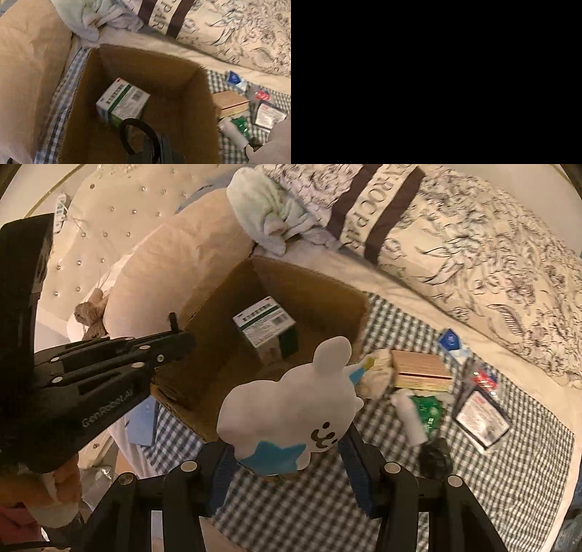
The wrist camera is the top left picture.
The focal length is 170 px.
<question>How wide do my fingers need to spread to hold the green-and-white medicine carton at column 122, row 101? In centimetres, please. Use a full sentence.</question>
<answer>The green-and-white medicine carton at column 122, row 101 measures 7.9 centimeters across.</answer>
<question>How far away from the viewer does the patterned duvet at column 241, row 15 sit? In centimetres, please. Use a full sentence.</question>
<answer>Measured from the camera, the patterned duvet at column 241, row 15 is 42.7 centimeters away.</answer>
<question>depth of the green-and-white medicine carton at column 122, row 101
In centimetres, please. Use a full sentence.</question>
<answer>The estimated depth of the green-and-white medicine carton at column 122, row 101 from the camera is 29.3 centimeters.</answer>
<question>How far away does the open cardboard box at column 97, row 128 sit from the point where this was shot? In centimetres, please. Use a full sentence.</question>
<answer>The photo places the open cardboard box at column 97, row 128 at a depth of 33.1 centimeters.</answer>
